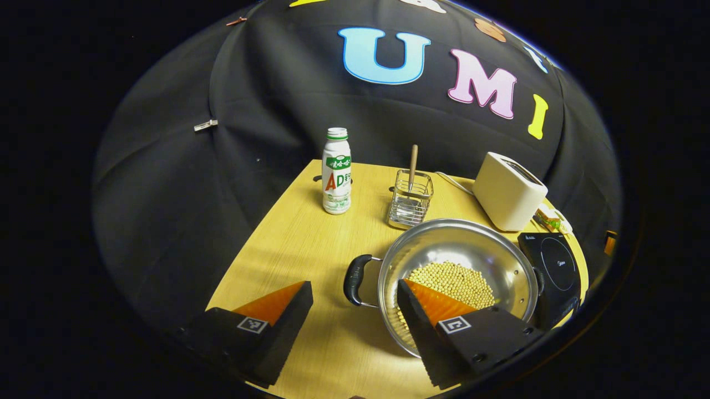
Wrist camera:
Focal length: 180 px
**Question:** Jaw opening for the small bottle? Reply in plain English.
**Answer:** 5.4 centimetres

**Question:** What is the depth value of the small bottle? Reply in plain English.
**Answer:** Roughly 30.4 centimetres.

